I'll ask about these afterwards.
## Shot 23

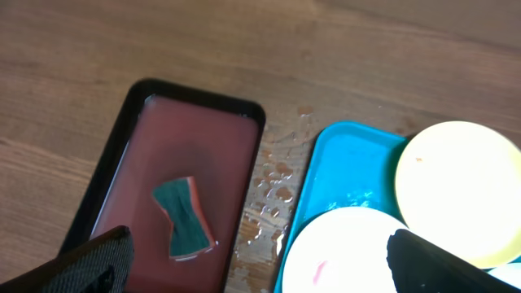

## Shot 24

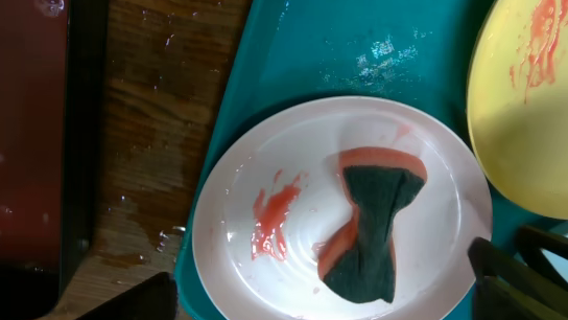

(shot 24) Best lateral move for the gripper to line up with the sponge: right.
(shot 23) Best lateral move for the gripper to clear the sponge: right.
